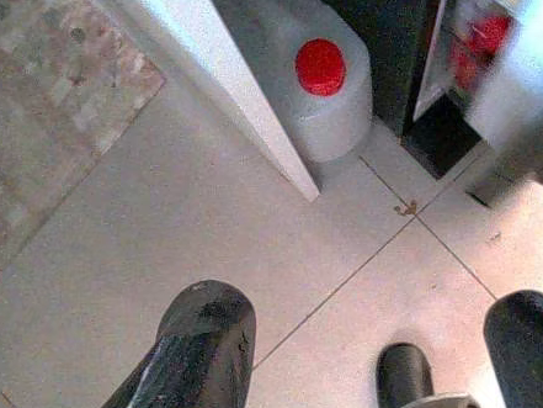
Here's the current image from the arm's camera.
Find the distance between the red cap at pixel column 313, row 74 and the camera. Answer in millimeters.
About 445 mm.

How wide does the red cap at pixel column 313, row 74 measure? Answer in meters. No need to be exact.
About 0.04 m.

